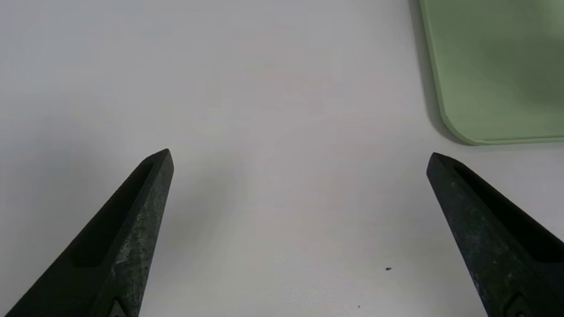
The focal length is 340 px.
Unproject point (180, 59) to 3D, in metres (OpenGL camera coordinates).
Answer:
(-0.092, 0.089, -0.310)

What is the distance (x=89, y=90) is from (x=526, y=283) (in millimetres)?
327

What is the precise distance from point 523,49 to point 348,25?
0.547 ft

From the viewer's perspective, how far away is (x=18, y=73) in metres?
0.30

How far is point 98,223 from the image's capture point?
86 millimetres

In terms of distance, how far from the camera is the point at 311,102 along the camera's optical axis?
1.004 ft

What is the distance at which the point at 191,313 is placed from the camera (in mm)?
253

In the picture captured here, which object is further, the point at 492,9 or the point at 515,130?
the point at 492,9

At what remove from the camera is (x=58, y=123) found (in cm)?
28.7

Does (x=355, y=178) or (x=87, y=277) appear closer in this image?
(x=87, y=277)

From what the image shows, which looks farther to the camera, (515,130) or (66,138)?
(515,130)

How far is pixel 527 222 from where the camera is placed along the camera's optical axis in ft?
0.28

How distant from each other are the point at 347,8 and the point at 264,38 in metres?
0.09

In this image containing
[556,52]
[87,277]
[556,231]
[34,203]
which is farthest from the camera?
[556,52]

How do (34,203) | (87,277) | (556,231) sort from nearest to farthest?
(87,277)
(34,203)
(556,231)

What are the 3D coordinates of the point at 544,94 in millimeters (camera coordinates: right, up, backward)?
(240, 58, -319)

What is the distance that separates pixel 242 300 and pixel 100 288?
8.15 inches

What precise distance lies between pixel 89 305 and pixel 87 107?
27.3 centimetres

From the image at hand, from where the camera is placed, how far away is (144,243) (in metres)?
0.09

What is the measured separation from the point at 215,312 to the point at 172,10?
0.27 meters

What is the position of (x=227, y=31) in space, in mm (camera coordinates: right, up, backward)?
(-51, 118, -321)

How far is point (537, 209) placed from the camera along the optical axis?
0.29 meters

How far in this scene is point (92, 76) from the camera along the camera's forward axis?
30.1cm
